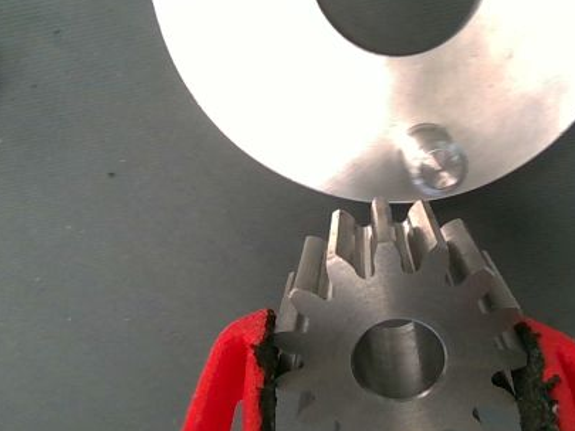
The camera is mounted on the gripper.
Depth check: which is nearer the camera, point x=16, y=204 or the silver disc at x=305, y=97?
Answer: the silver disc at x=305, y=97
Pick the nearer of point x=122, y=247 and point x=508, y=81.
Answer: point x=508, y=81
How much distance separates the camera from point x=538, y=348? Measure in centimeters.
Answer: about 8.1 cm
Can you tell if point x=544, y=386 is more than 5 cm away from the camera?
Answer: yep
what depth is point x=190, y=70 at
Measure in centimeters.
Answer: about 15.7 cm
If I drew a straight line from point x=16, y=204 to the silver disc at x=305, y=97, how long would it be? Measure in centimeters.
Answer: about 9.9 cm
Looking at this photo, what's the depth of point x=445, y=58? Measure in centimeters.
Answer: about 14.8 cm
